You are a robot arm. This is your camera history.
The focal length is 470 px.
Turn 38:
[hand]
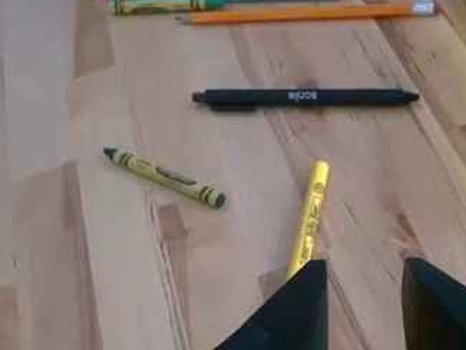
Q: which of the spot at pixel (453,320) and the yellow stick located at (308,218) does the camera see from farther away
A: the yellow stick located at (308,218)
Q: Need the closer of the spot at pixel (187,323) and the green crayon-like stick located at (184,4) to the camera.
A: the spot at pixel (187,323)
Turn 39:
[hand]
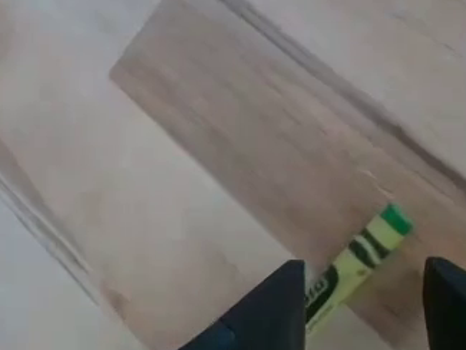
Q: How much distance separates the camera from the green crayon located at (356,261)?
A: 4.2 inches
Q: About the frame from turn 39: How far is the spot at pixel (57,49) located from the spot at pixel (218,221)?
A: 2.6 inches
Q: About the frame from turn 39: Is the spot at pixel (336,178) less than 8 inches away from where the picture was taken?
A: yes
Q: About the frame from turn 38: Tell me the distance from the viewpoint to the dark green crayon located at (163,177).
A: 11.4 inches
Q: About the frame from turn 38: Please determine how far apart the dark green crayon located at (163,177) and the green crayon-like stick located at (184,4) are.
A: 5.7 inches
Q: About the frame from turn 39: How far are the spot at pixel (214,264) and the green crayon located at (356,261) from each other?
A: 1.5 inches
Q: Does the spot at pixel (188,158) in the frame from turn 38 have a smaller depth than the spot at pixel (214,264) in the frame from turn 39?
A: no
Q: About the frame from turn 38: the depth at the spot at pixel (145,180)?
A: 11.7 inches
